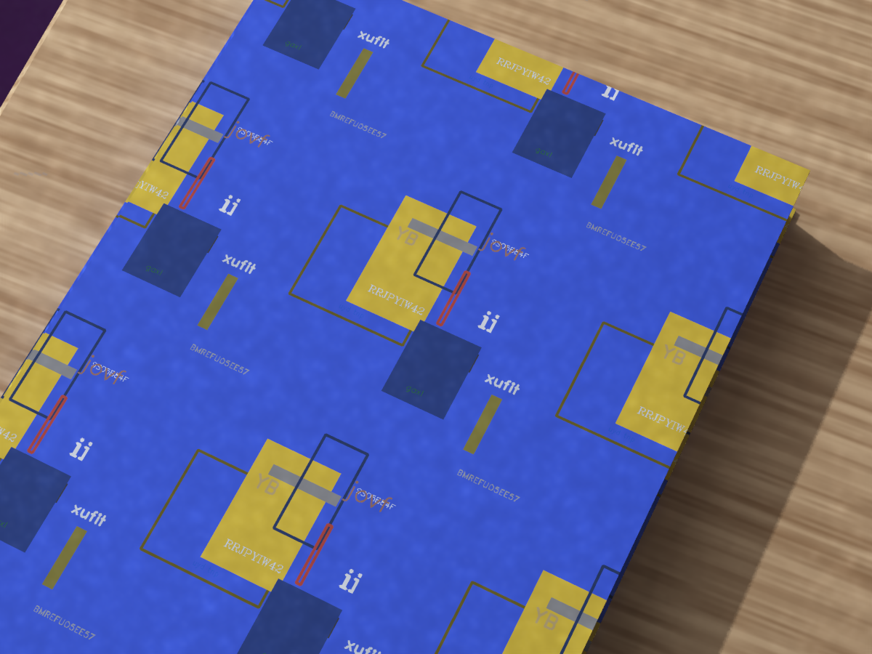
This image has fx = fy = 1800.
* **the surface at 245,161 camera depth:** 15.0 in.
* **Distance (the surface at 470,377, the surface at 668,182):** 2.4 in.
* **the surface at 309,52 z distance from camera:** 15.4 in.
